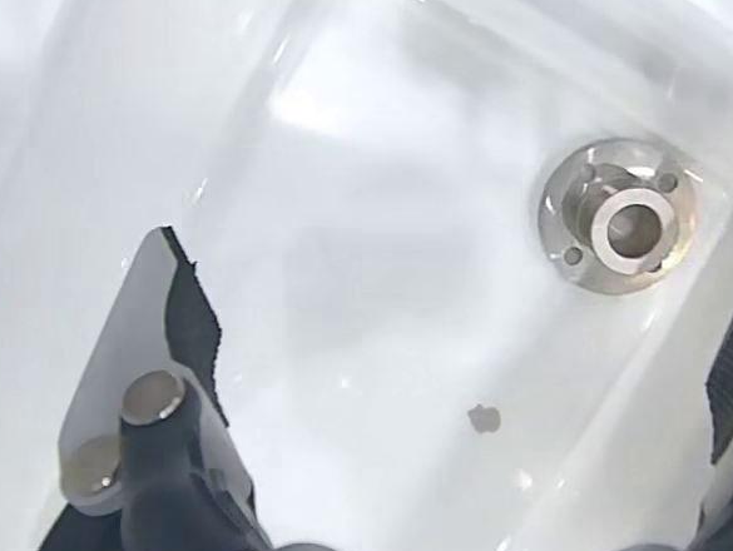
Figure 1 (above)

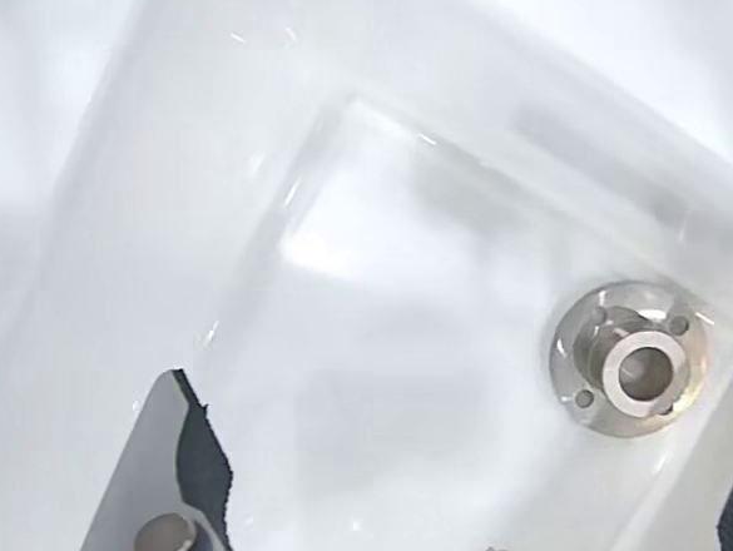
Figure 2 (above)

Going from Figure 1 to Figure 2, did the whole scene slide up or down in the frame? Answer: down
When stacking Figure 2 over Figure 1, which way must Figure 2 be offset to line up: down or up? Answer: up
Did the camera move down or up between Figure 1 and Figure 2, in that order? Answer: up
